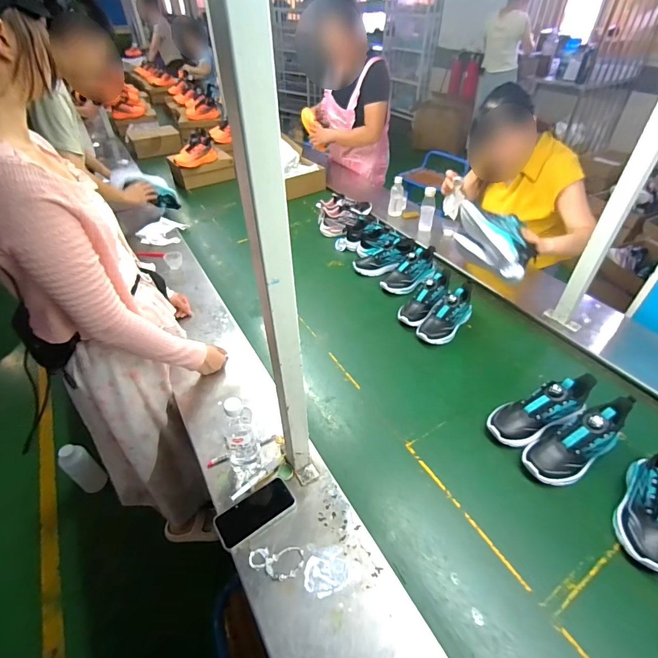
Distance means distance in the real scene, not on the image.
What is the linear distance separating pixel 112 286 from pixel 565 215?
127.7cm

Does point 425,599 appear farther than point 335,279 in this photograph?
No

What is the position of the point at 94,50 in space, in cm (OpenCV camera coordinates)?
(-88.6, -105.4, 141.5)

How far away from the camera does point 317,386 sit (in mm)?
981

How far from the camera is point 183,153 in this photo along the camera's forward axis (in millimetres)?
1841

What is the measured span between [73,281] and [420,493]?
0.778 metres

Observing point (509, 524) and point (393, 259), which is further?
point (393, 259)

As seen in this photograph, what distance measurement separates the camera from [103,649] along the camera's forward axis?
1.111 m

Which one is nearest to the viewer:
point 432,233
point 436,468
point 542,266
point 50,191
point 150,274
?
point 50,191

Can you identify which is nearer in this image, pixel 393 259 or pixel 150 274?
pixel 150 274

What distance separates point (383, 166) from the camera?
197.1 cm

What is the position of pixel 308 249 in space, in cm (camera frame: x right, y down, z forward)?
(-8.1, -32.2, 151.1)

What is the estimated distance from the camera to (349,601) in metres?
0.623

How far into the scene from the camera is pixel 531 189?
1.228 metres

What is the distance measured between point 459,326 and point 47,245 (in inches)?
40.00

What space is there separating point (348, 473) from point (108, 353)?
59.2cm

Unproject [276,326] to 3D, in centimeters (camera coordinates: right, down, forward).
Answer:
(-7.4, -0.4, 52.2)

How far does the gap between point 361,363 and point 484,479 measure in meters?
0.412

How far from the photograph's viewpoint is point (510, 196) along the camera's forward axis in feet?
4.232

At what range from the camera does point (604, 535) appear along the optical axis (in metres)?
0.720

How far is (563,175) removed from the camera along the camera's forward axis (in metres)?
1.154

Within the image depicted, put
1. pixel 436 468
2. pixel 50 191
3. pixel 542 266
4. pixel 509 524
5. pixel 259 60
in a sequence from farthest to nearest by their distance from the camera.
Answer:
1. pixel 542 266
2. pixel 436 468
3. pixel 509 524
4. pixel 50 191
5. pixel 259 60

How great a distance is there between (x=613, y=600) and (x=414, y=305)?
0.775 metres
